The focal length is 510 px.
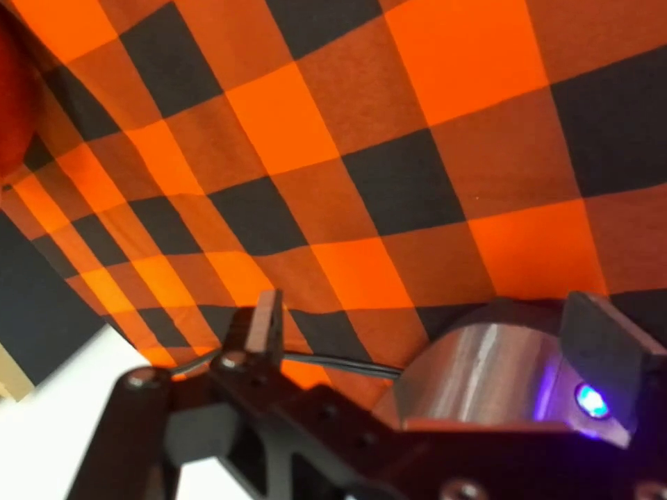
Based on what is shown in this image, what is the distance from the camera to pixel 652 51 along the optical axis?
0.134m

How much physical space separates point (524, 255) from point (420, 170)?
0.162ft

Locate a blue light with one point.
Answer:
(592,401)

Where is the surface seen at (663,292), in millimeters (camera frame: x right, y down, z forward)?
(110, 14, 172)

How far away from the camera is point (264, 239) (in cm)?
26.1

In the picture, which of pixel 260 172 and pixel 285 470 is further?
pixel 260 172

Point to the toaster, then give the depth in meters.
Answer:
(476, 375), 0.184 meters

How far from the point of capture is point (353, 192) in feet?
0.698

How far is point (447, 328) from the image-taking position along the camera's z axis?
23.3 centimetres

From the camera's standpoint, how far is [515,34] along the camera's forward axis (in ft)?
0.481

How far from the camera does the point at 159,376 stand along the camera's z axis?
0.106 meters

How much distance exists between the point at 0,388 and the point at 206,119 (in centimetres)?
74.1

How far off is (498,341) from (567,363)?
2.5 cm

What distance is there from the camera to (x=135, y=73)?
0.232 metres

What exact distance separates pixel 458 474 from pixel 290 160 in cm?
16.5

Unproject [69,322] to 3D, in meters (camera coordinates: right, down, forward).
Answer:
(-0.420, 0.116, 0.805)

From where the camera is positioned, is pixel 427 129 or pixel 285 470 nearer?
pixel 285 470

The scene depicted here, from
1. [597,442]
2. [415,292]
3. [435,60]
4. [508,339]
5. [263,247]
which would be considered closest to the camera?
[597,442]

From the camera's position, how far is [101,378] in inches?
31.61
